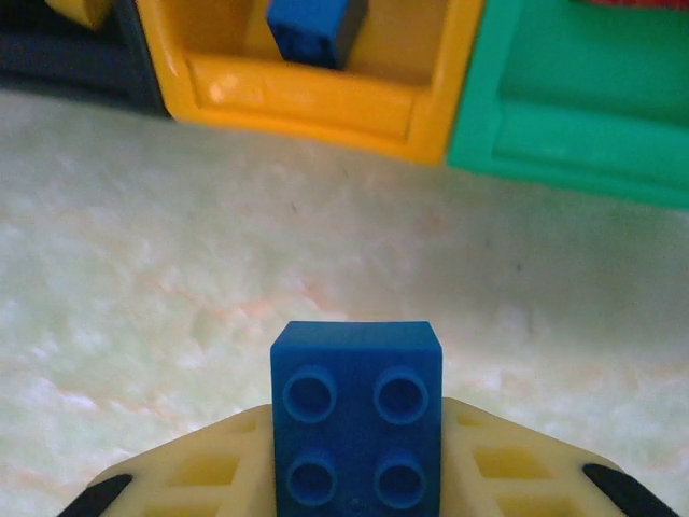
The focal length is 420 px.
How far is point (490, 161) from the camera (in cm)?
15.9
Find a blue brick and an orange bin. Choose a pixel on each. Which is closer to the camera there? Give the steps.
Blue brick: at (357, 387), depth ≈ 7.4 cm
Orange bin: at (221, 69), depth ≈ 16.5 cm
Depths: 7.4 < 16.5
Answer: blue brick
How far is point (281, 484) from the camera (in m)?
0.075
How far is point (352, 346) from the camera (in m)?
0.075
